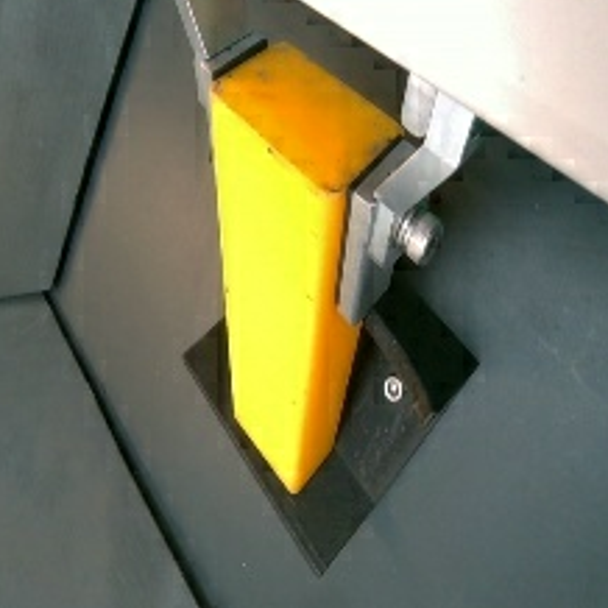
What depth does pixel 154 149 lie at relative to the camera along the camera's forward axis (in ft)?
1.018

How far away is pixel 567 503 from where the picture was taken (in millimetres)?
191

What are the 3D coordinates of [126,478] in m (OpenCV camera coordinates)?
(-0.140, 0.104, 0.333)

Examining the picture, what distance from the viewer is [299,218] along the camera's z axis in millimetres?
115

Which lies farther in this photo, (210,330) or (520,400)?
(210,330)

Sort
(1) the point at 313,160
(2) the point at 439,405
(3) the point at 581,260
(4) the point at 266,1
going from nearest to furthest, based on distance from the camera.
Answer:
1. (1) the point at 313,160
2. (2) the point at 439,405
3. (3) the point at 581,260
4. (4) the point at 266,1

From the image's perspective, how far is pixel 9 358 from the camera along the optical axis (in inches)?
14.66

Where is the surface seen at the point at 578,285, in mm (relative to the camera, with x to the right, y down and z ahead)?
(112, -6, 185)

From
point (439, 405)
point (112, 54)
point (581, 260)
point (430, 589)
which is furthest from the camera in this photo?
point (112, 54)

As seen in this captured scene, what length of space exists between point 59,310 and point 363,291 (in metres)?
0.361

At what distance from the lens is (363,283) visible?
0.121 metres

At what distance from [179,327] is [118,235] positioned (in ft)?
0.278

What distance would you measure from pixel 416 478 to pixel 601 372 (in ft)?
0.290

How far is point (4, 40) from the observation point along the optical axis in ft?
0.994

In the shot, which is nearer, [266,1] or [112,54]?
[266,1]

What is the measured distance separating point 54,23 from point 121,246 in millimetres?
127

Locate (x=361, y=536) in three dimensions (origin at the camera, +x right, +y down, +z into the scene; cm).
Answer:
(3.2, 9.8, 24.3)

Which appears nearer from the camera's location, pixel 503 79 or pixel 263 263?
pixel 503 79

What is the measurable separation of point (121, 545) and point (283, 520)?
16.3cm

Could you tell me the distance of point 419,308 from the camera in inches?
8.10

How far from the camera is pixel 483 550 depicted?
0.687ft

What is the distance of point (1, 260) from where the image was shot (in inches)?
14.63

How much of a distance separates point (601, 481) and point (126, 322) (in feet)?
1.013
